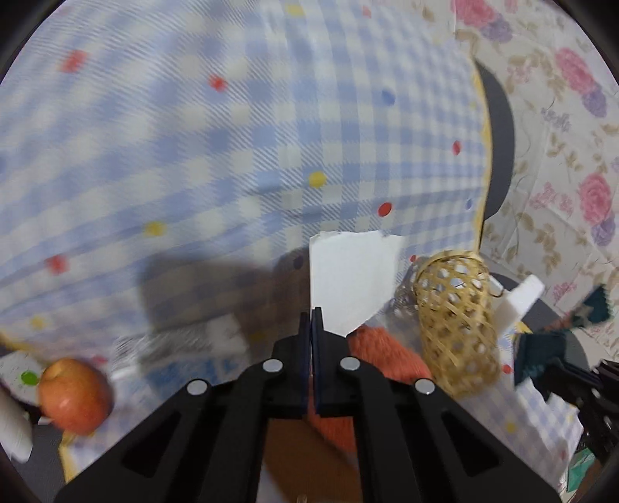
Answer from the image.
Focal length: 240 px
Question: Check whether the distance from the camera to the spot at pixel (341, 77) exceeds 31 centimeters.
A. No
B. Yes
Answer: A.

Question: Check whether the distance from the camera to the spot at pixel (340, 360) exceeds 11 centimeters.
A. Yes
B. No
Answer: B.

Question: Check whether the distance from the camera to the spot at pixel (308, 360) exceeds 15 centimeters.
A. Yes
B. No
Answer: B.

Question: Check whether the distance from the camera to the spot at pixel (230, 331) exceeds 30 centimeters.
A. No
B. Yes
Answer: A.

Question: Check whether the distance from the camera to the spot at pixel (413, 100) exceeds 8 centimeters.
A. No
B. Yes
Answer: B.

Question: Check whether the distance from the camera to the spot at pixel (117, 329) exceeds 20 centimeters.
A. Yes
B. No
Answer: B.

